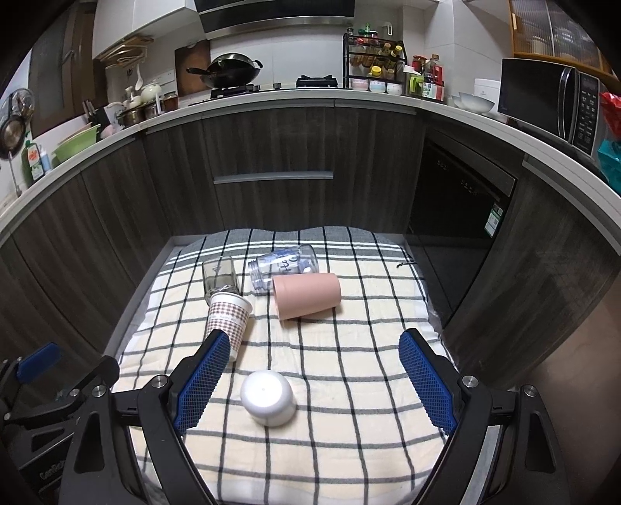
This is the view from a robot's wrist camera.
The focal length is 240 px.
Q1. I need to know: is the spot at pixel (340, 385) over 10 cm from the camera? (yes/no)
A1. Yes

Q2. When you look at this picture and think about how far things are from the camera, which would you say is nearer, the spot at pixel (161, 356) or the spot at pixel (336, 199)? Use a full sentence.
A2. Measured from the camera, the closer of the spot at pixel (161, 356) and the spot at pixel (336, 199) is the spot at pixel (161, 356).

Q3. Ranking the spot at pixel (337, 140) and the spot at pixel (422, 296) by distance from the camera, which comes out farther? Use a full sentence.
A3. In terms of distance to the camera, between the spot at pixel (337, 140) and the spot at pixel (422, 296) the larger belongs to the spot at pixel (337, 140).

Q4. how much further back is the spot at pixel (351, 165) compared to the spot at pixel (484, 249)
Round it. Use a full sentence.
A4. The distance from the camera to the spot at pixel (351, 165) minus the distance to the spot at pixel (484, 249) comes out to 48 cm.

